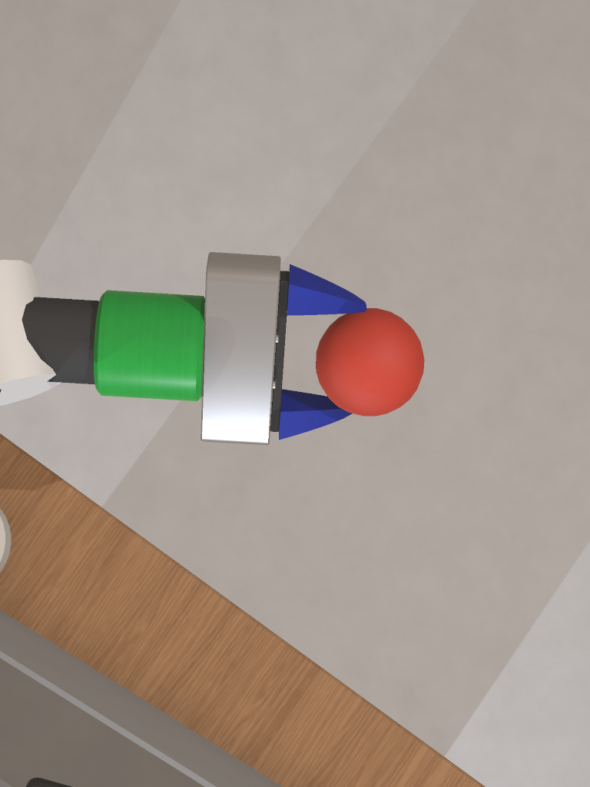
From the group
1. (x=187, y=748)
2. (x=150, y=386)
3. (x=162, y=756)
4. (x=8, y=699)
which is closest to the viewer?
(x=150, y=386)

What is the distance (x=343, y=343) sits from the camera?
2.701 feet

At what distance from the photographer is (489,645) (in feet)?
6.187

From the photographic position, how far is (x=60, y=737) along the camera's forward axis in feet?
3.822

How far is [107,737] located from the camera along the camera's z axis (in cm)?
116.6

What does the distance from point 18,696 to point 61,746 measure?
0.060 m

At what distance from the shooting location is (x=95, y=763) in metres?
1.162

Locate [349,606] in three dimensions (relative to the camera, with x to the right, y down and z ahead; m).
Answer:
(0.079, 0.310, 1.889)

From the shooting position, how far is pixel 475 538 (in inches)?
75.15

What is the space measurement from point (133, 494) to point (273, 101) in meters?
0.639

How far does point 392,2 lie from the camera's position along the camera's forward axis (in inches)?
80.01

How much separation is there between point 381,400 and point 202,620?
0.433 metres

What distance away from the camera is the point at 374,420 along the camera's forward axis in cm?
193.1

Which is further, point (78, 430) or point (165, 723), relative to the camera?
point (78, 430)

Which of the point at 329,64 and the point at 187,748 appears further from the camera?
the point at 329,64

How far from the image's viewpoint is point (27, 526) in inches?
47.07

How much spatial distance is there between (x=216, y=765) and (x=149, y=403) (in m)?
0.934

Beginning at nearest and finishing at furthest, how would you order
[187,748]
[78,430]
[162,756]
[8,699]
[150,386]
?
[150,386], [162,756], [187,748], [8,699], [78,430]

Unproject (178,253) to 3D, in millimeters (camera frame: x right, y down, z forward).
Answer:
(-176, -212, 1963)

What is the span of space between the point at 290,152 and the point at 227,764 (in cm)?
112.7

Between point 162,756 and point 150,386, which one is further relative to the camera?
point 162,756

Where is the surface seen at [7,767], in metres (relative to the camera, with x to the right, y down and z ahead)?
(-0.257, 0.334, 1.160)

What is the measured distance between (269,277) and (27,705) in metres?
0.550
